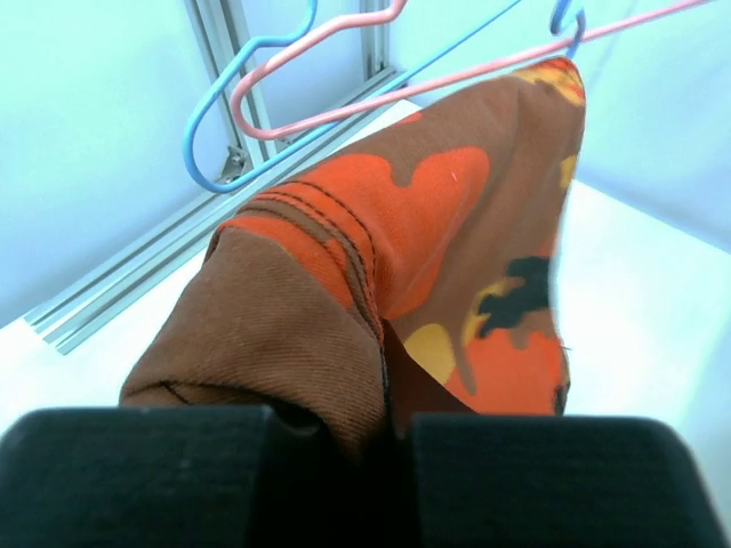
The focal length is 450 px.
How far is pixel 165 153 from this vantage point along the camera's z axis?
1.702 ft

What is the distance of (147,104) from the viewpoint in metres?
0.473

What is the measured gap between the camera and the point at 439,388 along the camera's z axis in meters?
0.089

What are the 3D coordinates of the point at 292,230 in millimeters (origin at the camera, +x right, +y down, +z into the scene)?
(-16, -10, 98)

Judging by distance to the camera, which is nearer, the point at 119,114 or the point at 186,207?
the point at 119,114

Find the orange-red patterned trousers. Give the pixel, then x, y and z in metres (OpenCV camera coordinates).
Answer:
(434, 228), at (0.019, -0.013, 0.128)

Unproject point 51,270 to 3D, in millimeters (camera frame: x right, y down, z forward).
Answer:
(-354, -6, 496)

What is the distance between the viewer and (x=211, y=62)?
453 millimetres

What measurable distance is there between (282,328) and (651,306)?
0.494 m

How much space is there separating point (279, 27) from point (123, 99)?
21.0 cm

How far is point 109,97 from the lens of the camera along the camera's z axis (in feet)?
1.444

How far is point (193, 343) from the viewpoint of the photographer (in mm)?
77

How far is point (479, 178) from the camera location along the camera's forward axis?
150mm

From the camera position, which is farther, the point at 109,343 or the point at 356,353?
the point at 109,343

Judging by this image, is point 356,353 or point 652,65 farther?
point 652,65

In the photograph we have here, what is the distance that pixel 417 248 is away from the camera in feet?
0.398

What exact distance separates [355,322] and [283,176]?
531 mm

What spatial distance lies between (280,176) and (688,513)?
23.15 inches
